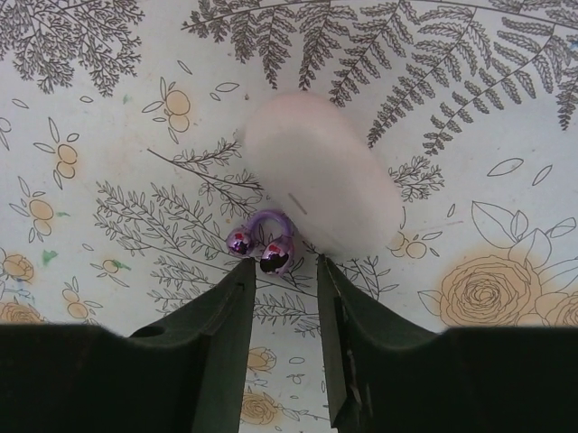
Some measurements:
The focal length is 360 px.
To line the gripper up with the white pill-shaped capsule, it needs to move 0.4 inches right.
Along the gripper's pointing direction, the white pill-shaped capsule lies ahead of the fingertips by 0.8 inches.
